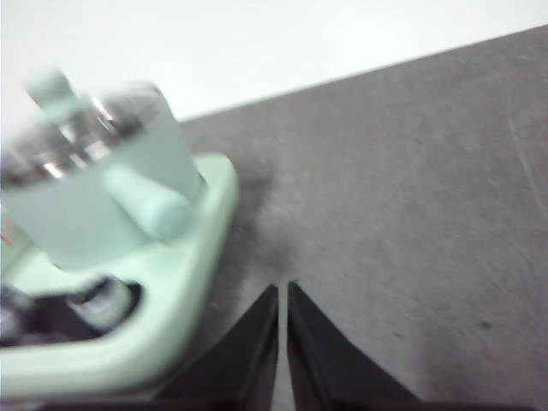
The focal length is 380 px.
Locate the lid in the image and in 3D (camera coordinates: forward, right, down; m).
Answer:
(82, 120), at (0.310, -0.158, -0.067)

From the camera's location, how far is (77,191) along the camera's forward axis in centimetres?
27.4

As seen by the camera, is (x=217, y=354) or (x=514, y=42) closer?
(x=217, y=354)

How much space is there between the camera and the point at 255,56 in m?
0.693

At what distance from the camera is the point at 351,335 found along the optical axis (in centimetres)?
26.0

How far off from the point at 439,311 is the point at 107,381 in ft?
0.708

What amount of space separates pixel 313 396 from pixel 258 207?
1.132ft

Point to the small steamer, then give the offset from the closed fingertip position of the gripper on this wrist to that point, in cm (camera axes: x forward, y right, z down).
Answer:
(103, 196), offset (15.8, -13.0, -3.5)

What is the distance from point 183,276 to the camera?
0.274 metres

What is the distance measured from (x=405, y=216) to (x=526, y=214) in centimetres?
9.0

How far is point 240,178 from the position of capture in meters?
0.488

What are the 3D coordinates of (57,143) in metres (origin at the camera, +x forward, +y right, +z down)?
(0.314, -0.180, -0.049)

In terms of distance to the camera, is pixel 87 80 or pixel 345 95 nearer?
pixel 345 95

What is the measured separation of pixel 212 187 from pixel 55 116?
0.139 metres

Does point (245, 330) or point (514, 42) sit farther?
point (514, 42)

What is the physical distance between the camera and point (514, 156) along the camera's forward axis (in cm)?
36.6

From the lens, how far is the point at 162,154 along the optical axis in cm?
30.8

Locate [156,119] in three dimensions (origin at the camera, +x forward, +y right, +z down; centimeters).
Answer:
(30.4, -9.8, -6.7)

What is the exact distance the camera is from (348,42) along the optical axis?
66.5cm
